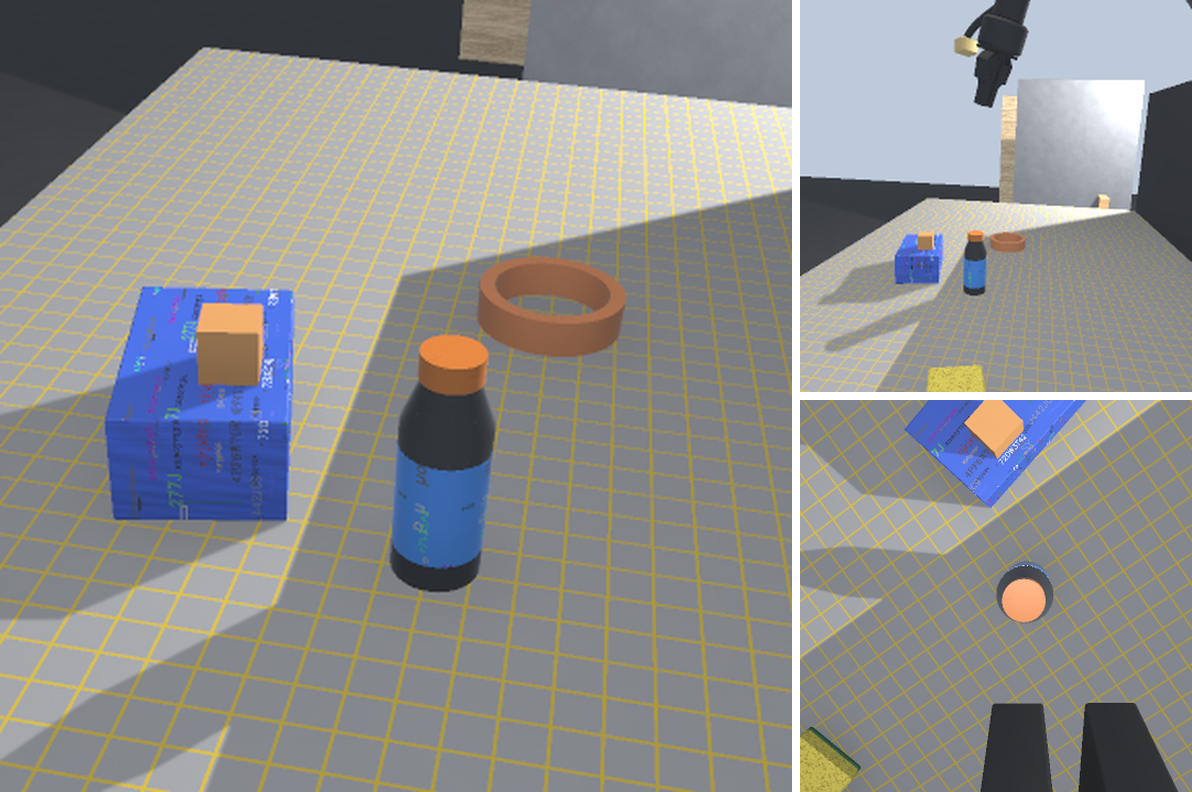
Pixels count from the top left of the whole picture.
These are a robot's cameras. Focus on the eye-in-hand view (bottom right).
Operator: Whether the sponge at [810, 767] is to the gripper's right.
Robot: nope
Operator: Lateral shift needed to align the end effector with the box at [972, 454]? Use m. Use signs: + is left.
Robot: 0.038
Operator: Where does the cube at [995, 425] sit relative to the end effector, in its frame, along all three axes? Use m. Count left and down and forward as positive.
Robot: 0.019, -0.034, 0.290
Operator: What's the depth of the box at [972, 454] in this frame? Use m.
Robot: 0.374
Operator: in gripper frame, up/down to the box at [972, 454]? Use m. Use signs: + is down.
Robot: -0.011
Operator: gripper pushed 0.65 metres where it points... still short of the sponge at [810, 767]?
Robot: nope
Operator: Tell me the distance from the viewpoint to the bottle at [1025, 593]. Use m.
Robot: 0.325
